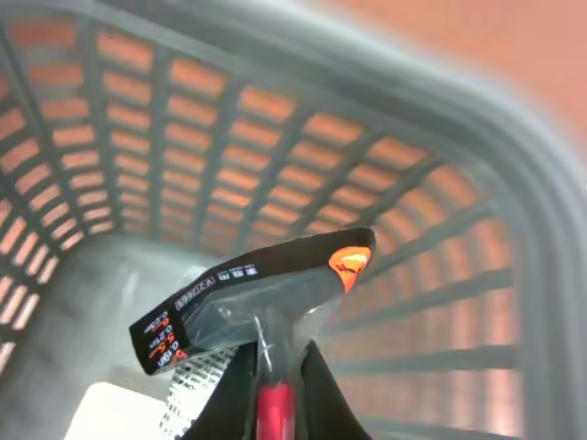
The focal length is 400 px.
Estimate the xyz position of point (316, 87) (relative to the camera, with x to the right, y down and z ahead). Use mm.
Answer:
(10, -60, 181)

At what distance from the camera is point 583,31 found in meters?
0.42

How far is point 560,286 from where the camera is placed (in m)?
0.15

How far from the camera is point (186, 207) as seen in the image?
29.2 centimetres

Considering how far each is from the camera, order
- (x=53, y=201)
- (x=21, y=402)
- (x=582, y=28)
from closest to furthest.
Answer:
(x=53, y=201) < (x=21, y=402) < (x=582, y=28)

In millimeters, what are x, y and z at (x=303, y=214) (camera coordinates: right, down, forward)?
(7, -4, 270)

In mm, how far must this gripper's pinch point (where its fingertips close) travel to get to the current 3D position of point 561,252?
128

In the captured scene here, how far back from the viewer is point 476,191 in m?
0.19

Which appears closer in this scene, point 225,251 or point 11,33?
point 11,33

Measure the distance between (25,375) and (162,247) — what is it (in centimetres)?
13.7

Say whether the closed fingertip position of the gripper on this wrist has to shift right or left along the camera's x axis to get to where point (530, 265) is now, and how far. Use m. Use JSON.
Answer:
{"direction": "right", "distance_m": 0.103}

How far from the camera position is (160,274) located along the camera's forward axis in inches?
13.48

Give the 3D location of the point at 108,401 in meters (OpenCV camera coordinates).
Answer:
(-0.142, 0.139, 0.295)

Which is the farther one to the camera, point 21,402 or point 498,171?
point 21,402

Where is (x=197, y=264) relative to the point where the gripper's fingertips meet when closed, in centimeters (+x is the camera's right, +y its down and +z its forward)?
(-8.2, 0.6, 25.8)

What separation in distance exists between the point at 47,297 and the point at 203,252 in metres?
0.13

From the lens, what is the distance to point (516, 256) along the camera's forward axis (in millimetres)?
175

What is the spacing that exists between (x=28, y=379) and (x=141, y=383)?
0.262ft

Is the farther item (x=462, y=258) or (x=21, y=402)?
(x=21, y=402)

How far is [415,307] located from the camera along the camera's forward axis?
0.23 metres

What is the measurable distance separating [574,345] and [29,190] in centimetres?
27.8

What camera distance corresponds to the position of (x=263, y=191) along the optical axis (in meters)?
0.26

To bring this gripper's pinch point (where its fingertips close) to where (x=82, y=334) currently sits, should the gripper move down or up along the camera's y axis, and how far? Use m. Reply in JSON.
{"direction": "down", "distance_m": 0.057}

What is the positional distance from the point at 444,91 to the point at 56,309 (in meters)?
0.31

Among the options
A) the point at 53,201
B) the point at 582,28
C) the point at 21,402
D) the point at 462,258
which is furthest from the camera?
the point at 582,28

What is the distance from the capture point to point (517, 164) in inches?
6.87

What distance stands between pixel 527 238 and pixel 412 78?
3.28 inches
